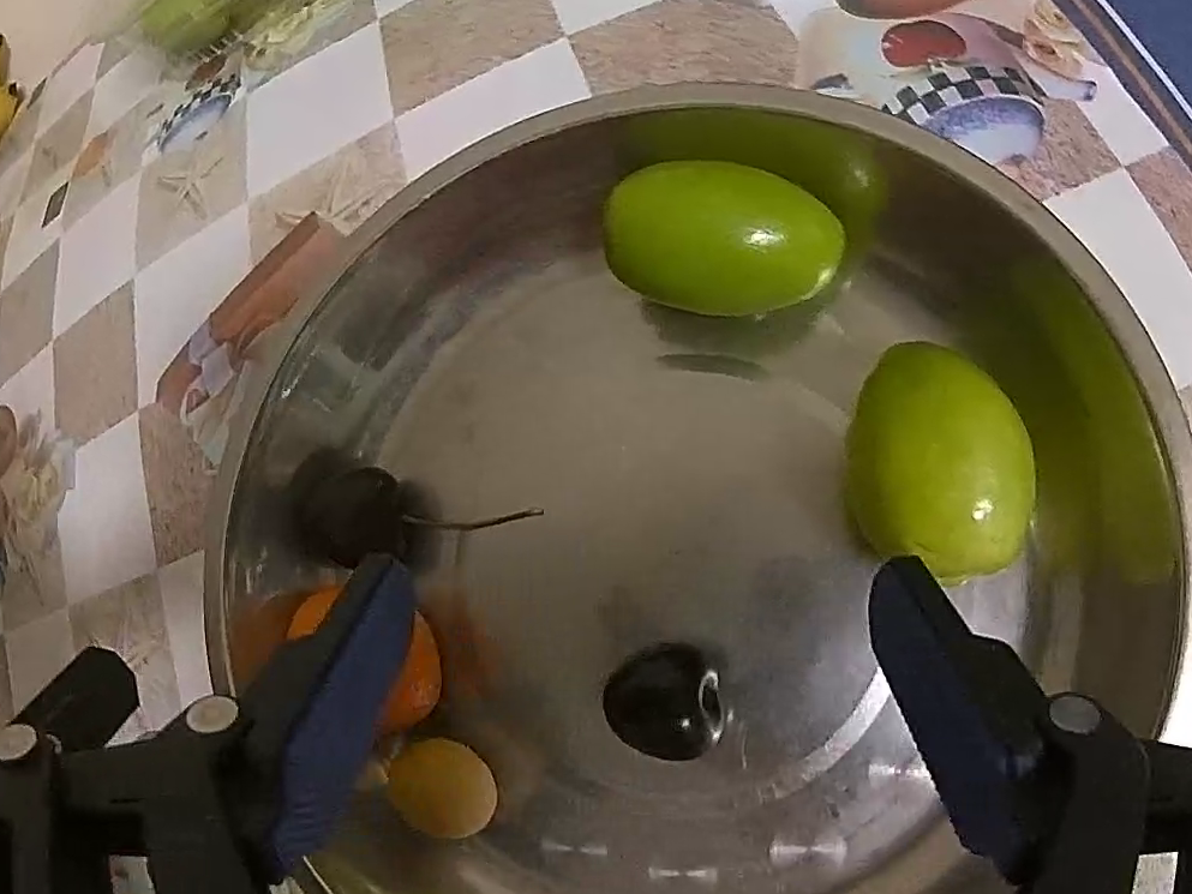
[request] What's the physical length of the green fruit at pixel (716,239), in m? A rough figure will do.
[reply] 0.06 m, roughly.
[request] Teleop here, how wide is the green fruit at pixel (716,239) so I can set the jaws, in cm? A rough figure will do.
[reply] Probably around 4 cm.
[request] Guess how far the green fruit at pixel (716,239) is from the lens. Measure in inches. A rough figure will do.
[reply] Its depth is about 6 in.
